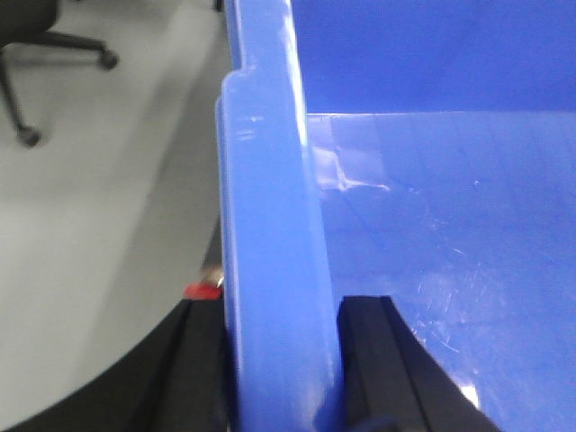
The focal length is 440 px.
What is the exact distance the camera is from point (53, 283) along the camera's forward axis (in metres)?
1.203

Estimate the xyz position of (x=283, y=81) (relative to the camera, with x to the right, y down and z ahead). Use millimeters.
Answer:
(1, -30, 116)

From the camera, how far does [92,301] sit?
120.6 centimetres

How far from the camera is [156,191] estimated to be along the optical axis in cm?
137.5

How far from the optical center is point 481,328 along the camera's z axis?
0.283m

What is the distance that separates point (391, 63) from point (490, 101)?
0.342ft

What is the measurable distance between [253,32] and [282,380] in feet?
0.294

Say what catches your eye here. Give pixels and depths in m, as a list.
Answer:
- blue bin [432, 226]: 0.302 m

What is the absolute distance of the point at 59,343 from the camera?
1144mm

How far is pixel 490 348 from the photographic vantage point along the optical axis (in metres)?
0.279

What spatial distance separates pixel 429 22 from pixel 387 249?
0.461 ft

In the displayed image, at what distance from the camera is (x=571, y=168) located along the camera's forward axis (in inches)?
12.42

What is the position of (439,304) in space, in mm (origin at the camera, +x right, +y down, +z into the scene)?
(103, 69, 284)

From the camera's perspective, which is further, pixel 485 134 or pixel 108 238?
pixel 108 238

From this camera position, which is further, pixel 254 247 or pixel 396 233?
pixel 396 233

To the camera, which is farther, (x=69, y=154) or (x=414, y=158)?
(x=69, y=154)

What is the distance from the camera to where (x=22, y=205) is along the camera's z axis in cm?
127.2

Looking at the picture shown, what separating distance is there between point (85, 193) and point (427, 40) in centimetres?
126.1
